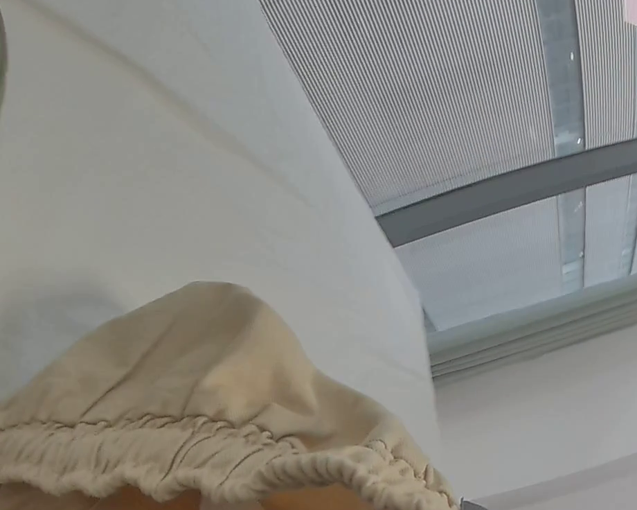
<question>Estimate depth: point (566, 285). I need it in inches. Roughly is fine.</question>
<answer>65</answer>
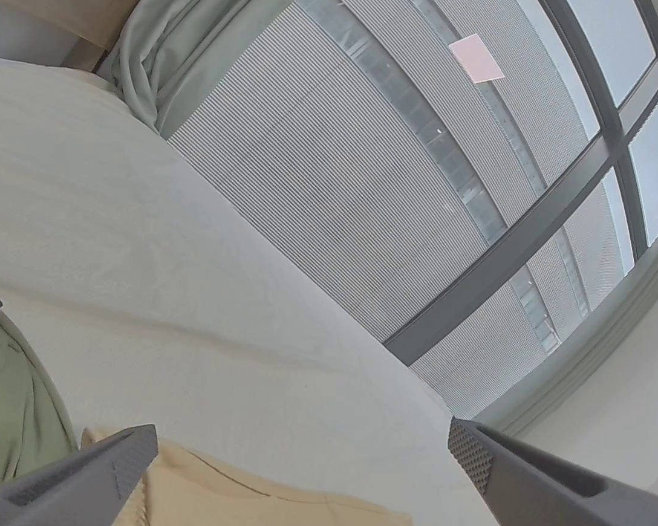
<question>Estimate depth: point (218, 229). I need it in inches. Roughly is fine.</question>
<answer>27</answer>
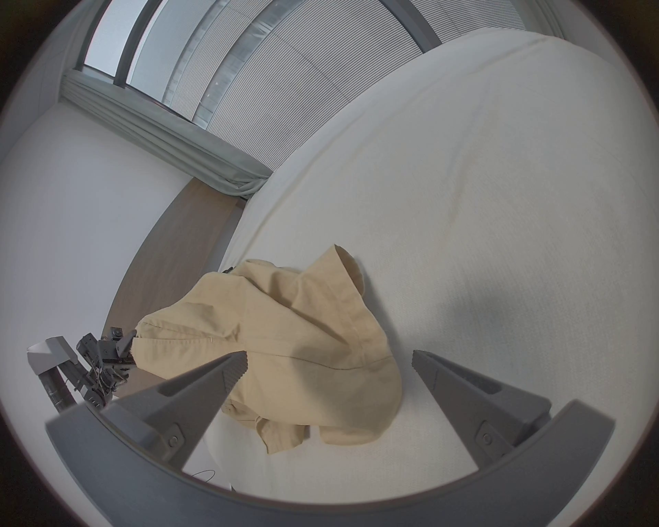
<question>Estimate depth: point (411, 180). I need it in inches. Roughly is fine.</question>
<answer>8</answer>
